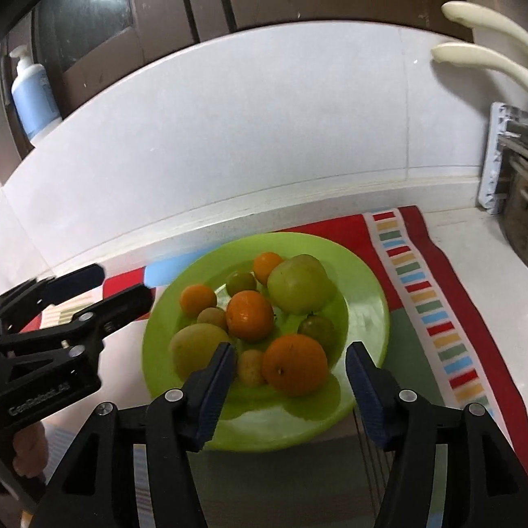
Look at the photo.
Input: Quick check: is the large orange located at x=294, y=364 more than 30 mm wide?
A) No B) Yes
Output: B) Yes
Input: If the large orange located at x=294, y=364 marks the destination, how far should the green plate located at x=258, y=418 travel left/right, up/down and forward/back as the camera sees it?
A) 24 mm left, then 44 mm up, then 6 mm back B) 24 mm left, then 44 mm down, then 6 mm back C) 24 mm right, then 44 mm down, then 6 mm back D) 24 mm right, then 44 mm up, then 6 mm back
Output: D) 24 mm right, then 44 mm up, then 6 mm back
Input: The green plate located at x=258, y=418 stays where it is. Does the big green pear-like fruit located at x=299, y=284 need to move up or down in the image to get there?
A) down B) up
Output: A) down
